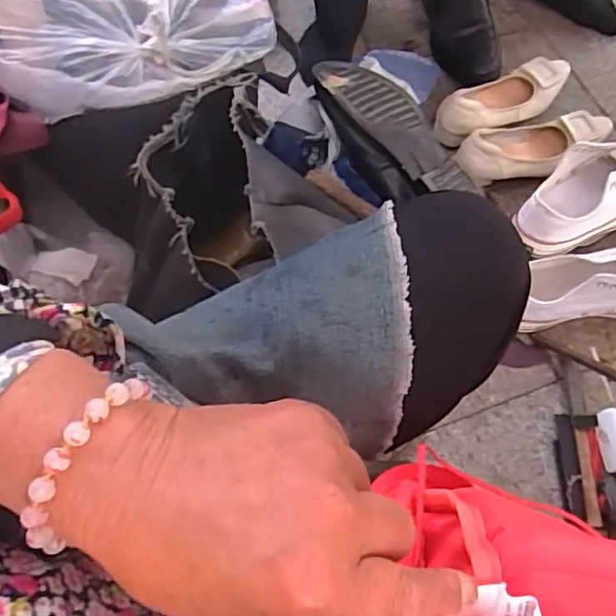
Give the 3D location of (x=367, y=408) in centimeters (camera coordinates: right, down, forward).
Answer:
(3.5, 5.8, 35.8)

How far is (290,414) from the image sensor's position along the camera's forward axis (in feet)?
0.762

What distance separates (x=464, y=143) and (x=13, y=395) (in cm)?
71.6

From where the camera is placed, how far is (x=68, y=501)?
0.706 ft

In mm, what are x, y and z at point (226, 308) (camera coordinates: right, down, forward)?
(-46, -1, 362)

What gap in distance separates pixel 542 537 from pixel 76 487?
0.185m

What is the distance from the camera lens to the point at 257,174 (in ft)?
1.997

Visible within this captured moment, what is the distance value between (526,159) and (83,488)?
76.4 cm

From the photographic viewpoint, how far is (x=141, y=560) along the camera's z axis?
20.7 centimetres

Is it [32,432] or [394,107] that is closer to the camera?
[32,432]

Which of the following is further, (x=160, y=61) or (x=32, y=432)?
(x=160, y=61)

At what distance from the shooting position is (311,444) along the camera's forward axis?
220mm

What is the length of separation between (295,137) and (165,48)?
0.184 m

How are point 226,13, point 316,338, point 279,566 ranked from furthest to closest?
point 226,13, point 316,338, point 279,566

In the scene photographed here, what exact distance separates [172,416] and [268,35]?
0.602 meters

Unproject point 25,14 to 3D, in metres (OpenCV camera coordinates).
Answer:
(-0.288, -0.303, 0.651)

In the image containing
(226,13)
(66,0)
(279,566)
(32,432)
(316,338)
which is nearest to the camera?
(279,566)

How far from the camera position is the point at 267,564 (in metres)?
0.195

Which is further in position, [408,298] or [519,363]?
[519,363]

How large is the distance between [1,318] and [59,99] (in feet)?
1.538

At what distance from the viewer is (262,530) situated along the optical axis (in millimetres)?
200

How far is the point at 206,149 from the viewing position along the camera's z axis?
25.53 inches

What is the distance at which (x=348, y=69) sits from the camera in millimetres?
759
